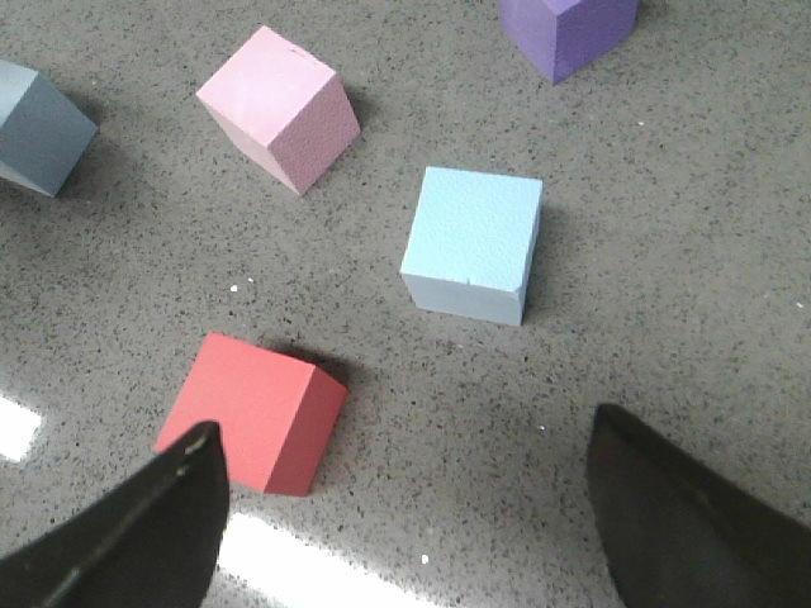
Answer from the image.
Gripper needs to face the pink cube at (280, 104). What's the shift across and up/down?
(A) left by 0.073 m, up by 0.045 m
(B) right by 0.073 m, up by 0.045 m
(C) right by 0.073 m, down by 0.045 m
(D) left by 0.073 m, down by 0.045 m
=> A
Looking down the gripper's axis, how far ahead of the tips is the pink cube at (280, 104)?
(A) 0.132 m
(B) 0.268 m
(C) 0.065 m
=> B
